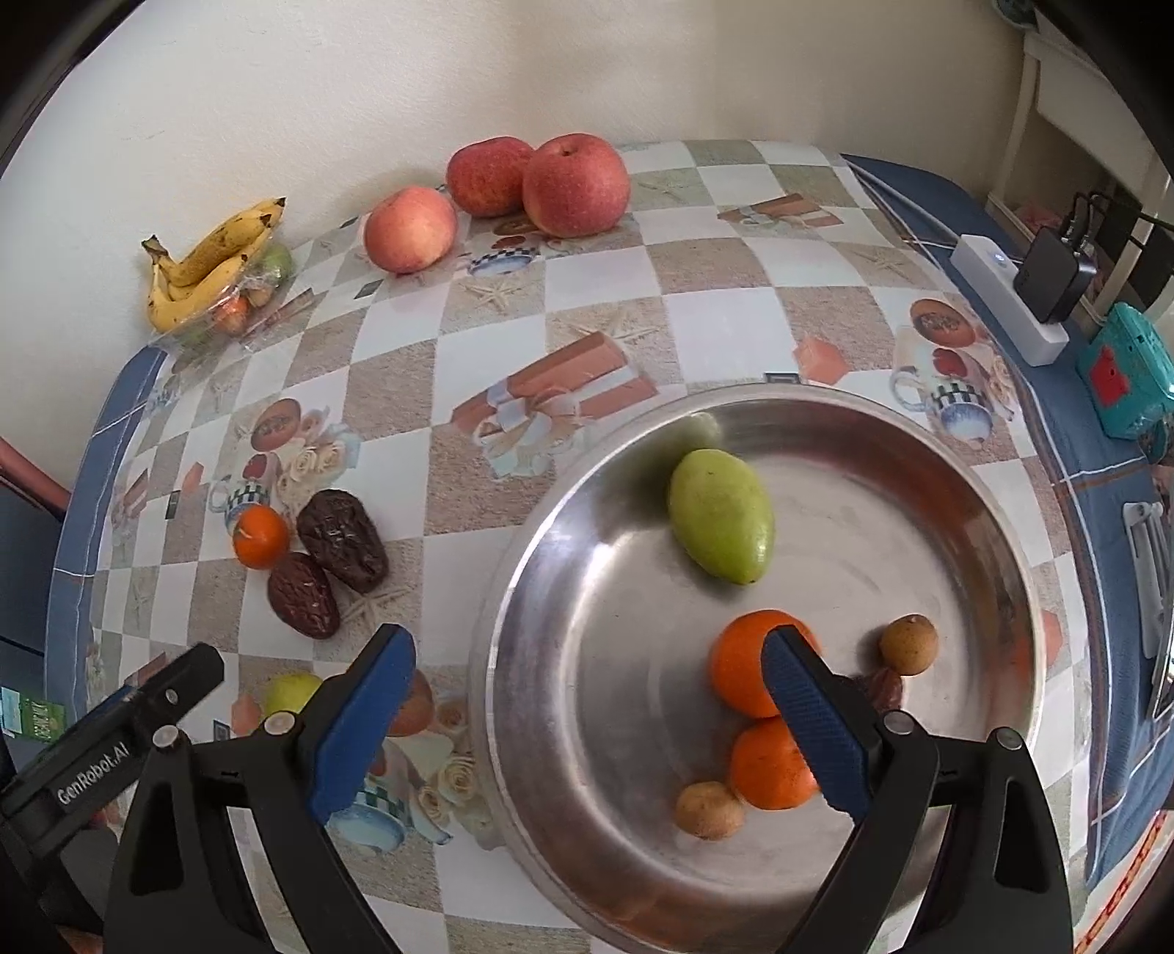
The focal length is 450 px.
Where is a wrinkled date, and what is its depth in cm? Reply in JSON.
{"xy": [303, 604], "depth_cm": 17.8}
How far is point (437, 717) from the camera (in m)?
0.17
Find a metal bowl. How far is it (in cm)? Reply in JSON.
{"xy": [596, 710], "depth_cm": 16.5}
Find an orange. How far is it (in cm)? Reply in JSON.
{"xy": [772, 776], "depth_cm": 12.0}
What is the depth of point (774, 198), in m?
0.28
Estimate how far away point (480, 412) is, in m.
0.23
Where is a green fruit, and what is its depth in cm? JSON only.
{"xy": [719, 505], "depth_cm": 15.5}
